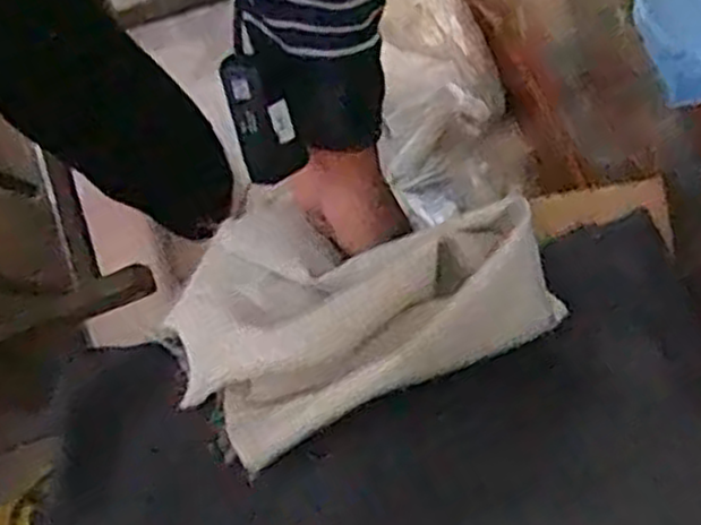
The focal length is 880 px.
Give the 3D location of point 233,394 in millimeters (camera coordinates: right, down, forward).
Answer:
(-65, 73, 491)

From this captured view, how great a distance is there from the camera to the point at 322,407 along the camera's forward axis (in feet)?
1.550

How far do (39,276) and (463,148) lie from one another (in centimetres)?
48.8

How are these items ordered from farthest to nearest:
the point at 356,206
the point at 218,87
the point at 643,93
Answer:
the point at 218,87 → the point at 643,93 → the point at 356,206

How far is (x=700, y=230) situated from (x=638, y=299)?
74 mm

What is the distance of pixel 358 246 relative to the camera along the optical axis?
1.812ft

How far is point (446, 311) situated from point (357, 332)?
5.2 cm

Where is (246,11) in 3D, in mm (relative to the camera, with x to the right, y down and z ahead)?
(-55, -134, 470)

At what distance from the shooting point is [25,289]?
973 millimetres

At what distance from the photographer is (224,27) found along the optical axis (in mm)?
1247

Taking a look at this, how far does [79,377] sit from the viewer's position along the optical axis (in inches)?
37.83

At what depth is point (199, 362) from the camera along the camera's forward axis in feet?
1.712

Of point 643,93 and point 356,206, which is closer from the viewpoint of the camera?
point 356,206

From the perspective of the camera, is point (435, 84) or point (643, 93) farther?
point (435, 84)

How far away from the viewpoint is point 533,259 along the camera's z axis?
50.2 centimetres

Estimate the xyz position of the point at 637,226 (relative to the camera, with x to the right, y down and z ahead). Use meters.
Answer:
(0.183, -0.023, 0.550)

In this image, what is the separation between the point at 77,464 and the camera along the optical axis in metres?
0.915

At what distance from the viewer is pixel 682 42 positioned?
33.3cm

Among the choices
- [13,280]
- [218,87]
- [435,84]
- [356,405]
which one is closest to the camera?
[356,405]

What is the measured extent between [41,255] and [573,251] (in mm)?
662

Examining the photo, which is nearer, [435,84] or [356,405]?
[356,405]

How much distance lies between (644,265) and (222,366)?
268mm

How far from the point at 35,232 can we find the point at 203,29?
40.1 cm
